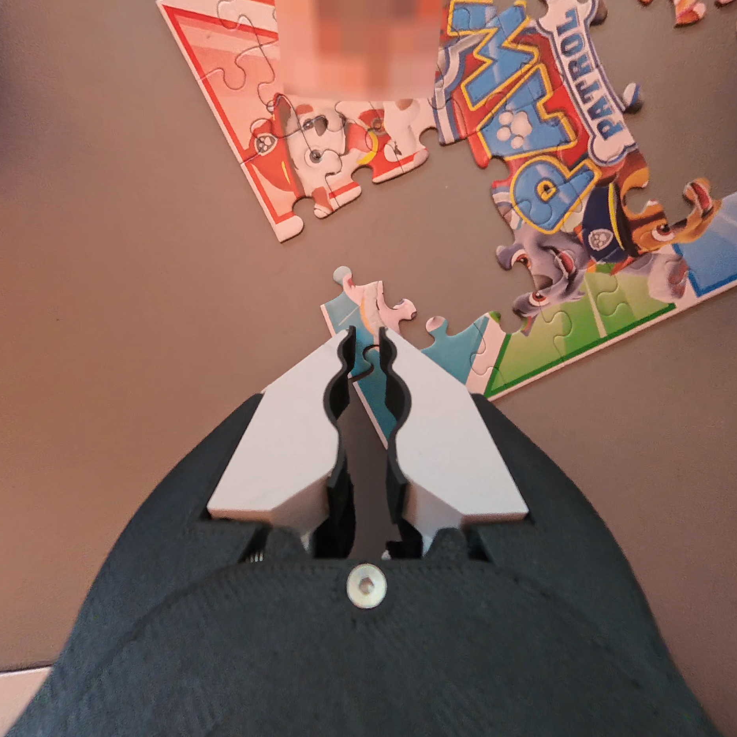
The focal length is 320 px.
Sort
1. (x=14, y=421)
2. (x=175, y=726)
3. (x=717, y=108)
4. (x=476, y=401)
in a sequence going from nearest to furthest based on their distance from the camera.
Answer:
(x=175, y=726) → (x=476, y=401) → (x=717, y=108) → (x=14, y=421)

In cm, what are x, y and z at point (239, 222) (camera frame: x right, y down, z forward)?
(-6.1, -7.0, 15.2)

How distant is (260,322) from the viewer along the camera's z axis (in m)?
0.157

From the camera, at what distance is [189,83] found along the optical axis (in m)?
0.145

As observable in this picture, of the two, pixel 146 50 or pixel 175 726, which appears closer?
pixel 175 726

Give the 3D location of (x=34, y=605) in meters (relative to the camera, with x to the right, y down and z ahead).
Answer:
(-0.182, 0.130, 0.175)

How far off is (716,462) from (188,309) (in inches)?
10.68

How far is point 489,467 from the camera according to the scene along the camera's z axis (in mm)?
72

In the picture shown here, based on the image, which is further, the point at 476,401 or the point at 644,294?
the point at 644,294

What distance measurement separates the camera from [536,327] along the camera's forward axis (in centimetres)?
15.3

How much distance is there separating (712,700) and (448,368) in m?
0.229

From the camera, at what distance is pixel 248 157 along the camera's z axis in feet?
0.485

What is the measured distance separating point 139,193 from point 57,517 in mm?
173

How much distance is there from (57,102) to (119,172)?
0.041 m

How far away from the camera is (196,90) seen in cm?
14.6

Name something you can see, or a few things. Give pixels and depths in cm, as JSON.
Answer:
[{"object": "table", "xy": [113, 273], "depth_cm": 15.6}]

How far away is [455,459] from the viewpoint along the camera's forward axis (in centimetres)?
7.4

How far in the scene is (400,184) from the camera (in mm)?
149
